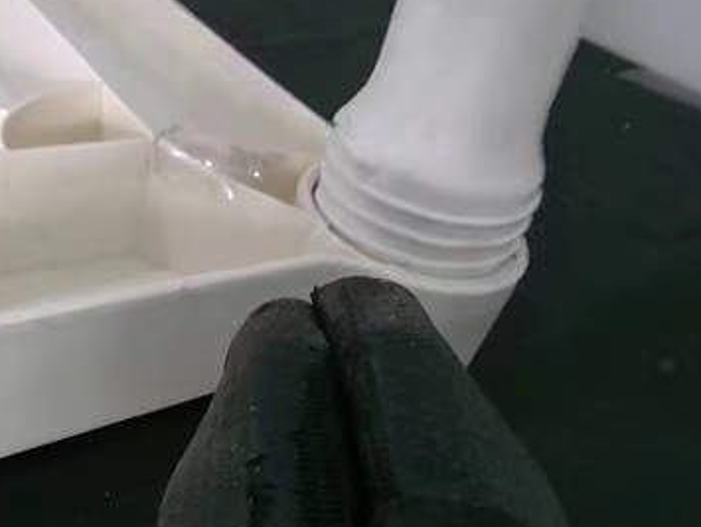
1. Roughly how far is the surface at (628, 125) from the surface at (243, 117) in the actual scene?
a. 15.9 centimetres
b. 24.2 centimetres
b
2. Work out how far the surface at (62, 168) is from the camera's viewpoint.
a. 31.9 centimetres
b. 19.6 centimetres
b
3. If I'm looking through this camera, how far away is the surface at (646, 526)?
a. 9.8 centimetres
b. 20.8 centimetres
b
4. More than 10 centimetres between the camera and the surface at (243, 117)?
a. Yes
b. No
a
